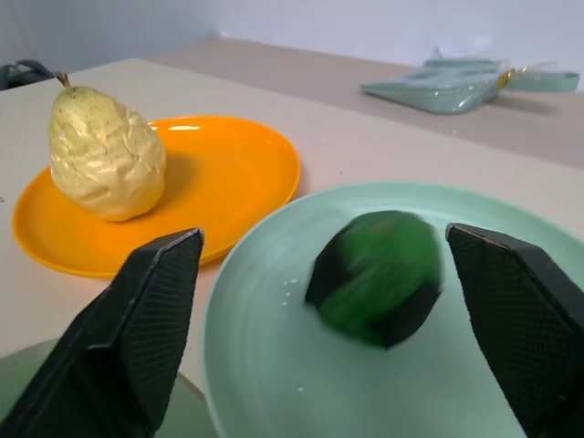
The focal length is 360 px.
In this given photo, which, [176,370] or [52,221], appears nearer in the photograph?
[176,370]

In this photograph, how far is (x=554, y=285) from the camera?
64 mm

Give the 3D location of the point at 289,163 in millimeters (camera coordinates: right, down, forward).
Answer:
(2, -41, 269)

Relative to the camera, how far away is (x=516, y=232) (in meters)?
0.188

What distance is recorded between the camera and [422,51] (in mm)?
473

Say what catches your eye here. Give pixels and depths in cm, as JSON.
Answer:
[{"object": "fruit", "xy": [380, 279], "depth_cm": 13.9}]

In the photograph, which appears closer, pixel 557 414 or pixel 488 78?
pixel 557 414

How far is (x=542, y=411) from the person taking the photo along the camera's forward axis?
0.211 ft

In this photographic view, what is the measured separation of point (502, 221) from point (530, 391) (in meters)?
0.149

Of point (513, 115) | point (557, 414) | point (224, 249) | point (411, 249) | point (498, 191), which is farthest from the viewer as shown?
point (513, 115)

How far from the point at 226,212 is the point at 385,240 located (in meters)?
0.128

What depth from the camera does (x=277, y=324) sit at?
168 mm

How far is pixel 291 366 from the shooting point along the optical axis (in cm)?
15.2

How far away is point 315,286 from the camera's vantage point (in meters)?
0.161

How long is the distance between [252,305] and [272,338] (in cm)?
2.0

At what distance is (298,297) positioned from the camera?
18.0 centimetres

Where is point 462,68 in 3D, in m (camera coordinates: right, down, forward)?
(0.192, -0.166, 0.394)

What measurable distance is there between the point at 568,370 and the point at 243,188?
22.4cm
